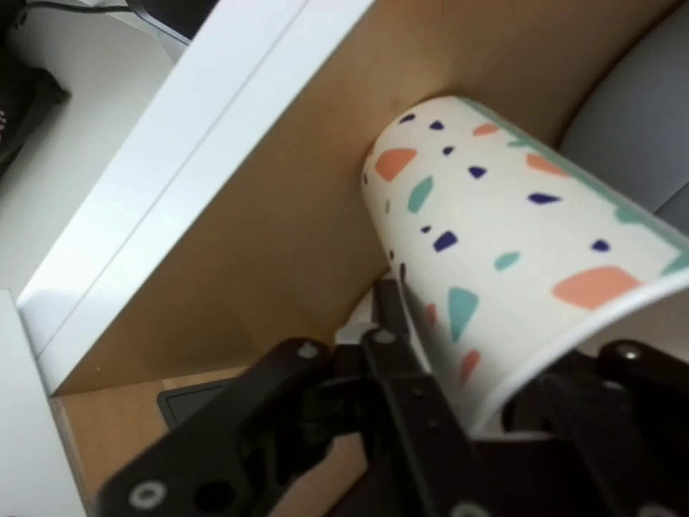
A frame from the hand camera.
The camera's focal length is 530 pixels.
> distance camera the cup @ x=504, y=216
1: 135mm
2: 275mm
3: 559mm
1
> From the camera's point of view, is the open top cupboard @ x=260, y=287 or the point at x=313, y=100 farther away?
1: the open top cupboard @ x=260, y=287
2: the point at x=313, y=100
1
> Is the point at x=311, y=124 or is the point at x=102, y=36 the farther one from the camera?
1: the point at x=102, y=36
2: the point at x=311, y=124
1
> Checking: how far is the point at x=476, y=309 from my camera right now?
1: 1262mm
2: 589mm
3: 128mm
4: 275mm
3
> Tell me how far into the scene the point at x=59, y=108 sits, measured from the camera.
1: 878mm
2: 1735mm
1
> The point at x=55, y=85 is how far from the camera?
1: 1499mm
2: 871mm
2
